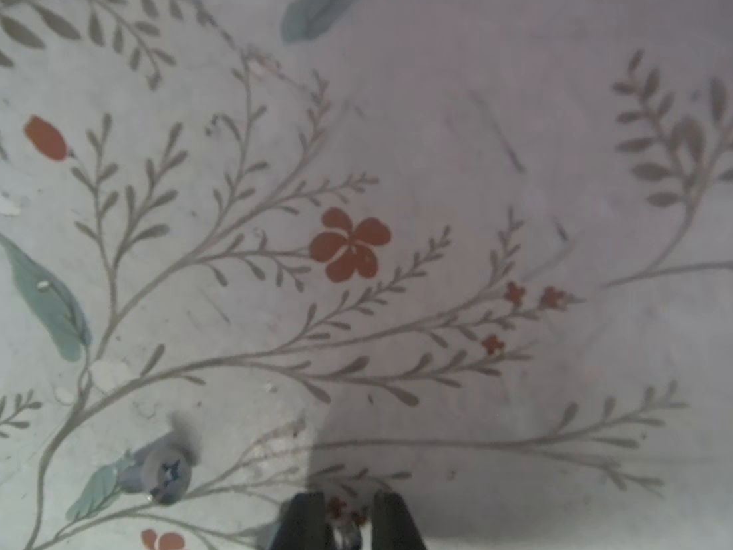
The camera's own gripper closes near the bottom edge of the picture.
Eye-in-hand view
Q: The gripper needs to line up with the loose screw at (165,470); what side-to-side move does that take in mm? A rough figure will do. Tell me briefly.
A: About 42 mm to the left, I think.
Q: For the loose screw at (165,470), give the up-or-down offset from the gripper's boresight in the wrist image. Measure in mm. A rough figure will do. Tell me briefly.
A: Around 4 mm up, I think.
